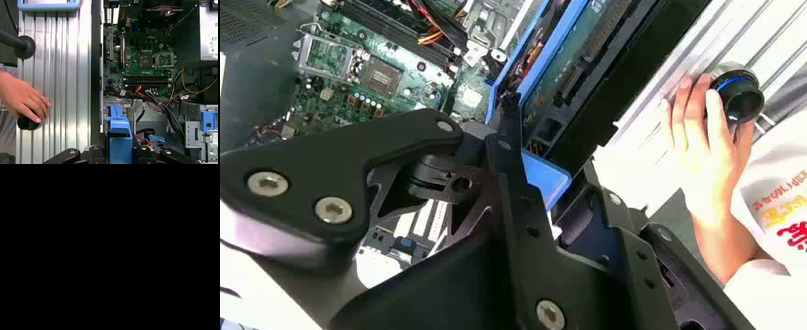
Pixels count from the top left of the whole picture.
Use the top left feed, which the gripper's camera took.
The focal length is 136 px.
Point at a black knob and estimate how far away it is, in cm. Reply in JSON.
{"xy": [27, 123], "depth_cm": 41.8}
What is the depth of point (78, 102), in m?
0.47
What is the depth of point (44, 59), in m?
0.48
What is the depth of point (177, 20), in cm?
41.1
